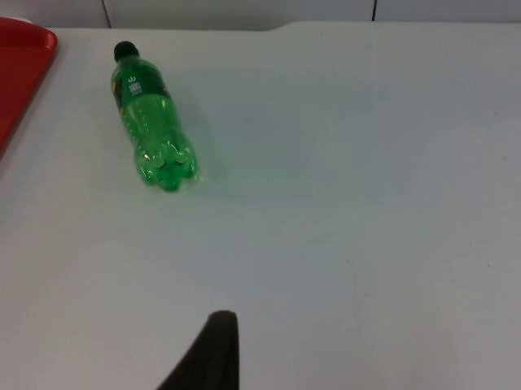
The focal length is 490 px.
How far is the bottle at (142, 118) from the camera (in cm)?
53.6
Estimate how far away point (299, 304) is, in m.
0.439
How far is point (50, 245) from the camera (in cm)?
48.9
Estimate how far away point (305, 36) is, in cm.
71.1
